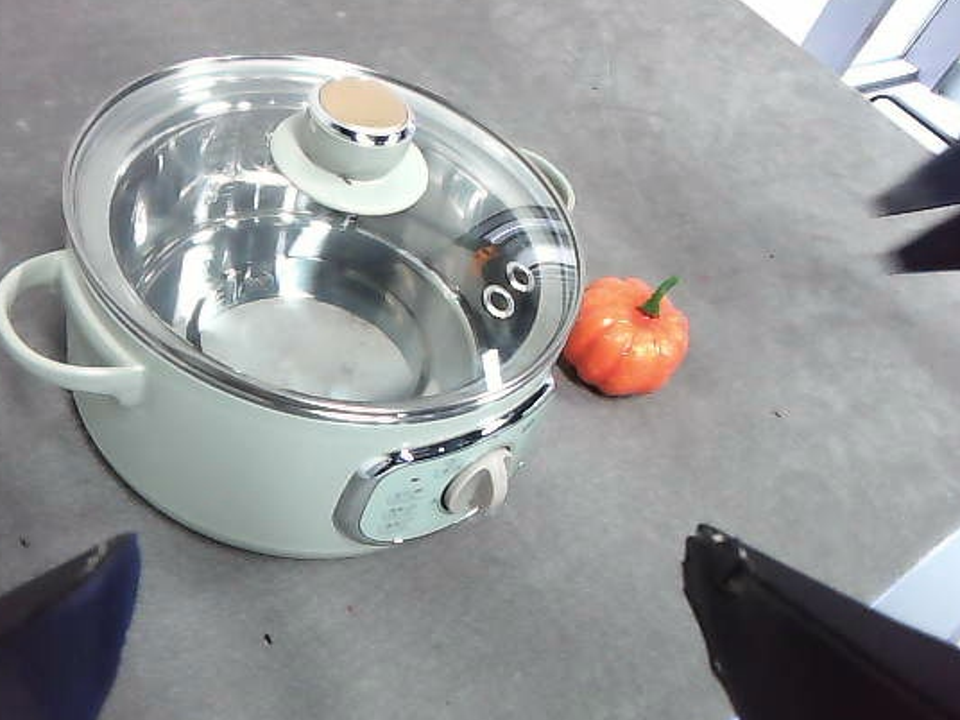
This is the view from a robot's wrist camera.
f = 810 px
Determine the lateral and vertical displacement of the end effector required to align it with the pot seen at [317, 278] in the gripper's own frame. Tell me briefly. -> You'd move 62 mm to the left and 40 mm down.
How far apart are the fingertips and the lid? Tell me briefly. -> Distance is 385 mm.
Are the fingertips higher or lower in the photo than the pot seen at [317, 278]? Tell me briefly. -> The fingertips are lower in the photo.
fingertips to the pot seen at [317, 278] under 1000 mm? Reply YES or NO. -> YES
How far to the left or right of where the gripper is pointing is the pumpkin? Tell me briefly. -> Should be 135 mm to the right.
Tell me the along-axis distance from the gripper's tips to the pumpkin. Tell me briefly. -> 381 mm in the pointing direction.
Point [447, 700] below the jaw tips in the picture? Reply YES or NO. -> YES.
